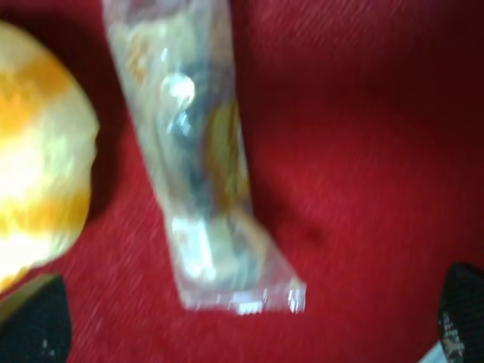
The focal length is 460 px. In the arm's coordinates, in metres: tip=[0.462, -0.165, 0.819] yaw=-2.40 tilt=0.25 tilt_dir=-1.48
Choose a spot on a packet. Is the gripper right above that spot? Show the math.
Packet: at (37, 173)
Spot straight below the gripper: (235, 241)
Error right in the image ≈ -0.066 m
Error up in the image ≈ 0.028 m
Image right, in the arm's axes = (cos(yaw), sin(yaw)) = (cos(-2.40), sin(-2.40)) = (-0.737, -0.675)
Image up, in the arm's axes = (-sin(yaw), cos(yaw)) = (0.675, -0.737)
Move = error right * image right + error up * image up = -0.066 * (-0.737, -0.675) + 0.028 * (0.675, -0.737) = (0.068, 0.024) m
Goal = tip + move = (0.462, -0.165) + (0.068, 0.024) = (0.530, -0.141) m
Distance to move = sqrt(0.068^2 + 0.024^2) = 0.072 m
Lined up (within 0.02 m)? 0.072 >= 0.02, so no
